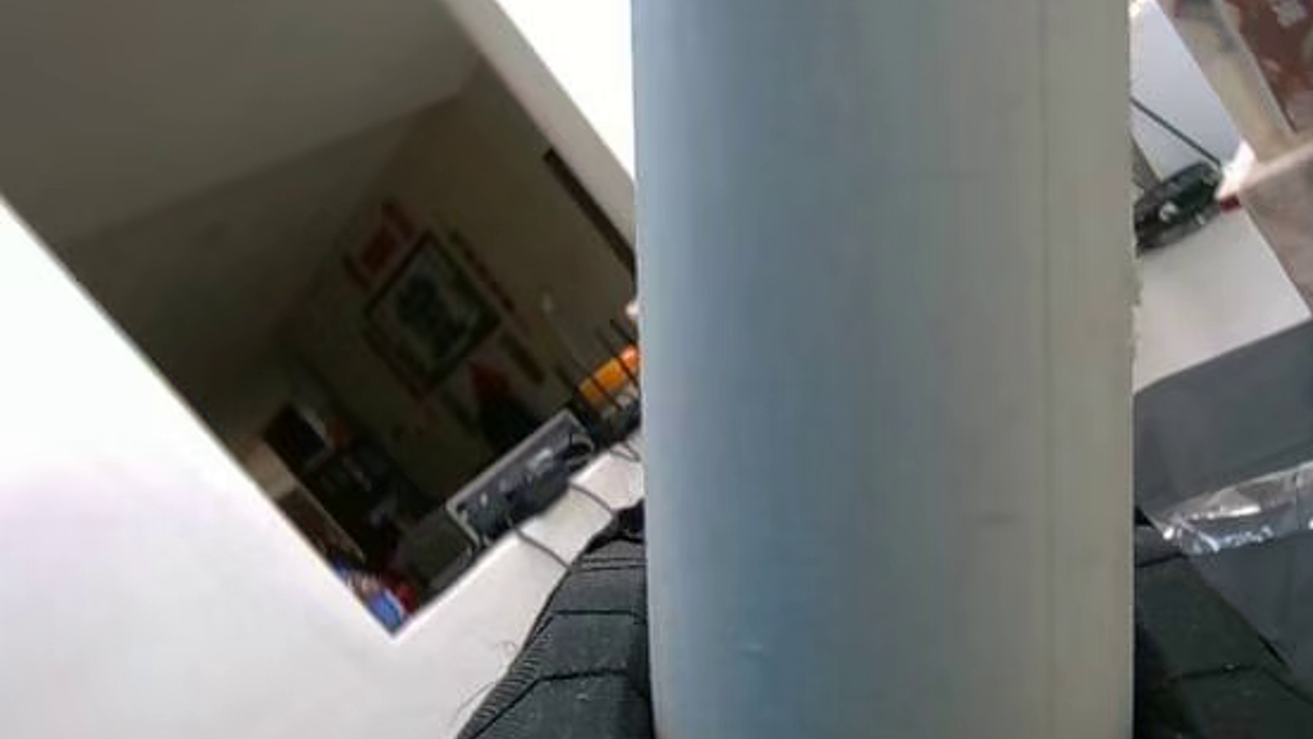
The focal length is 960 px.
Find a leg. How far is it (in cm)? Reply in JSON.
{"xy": [882, 497], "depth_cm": 5.7}
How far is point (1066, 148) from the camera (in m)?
0.059
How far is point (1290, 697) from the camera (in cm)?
6.5
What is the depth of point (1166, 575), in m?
0.076
